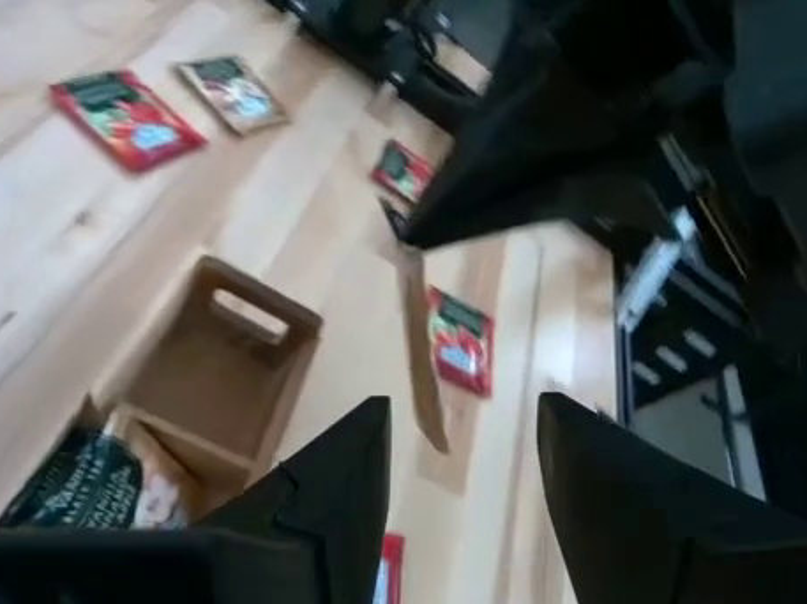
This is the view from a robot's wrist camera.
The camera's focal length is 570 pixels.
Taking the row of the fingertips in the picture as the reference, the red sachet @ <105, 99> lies above it.
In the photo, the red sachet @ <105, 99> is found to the left of the gripper.
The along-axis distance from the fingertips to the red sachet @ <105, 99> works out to 12 in.
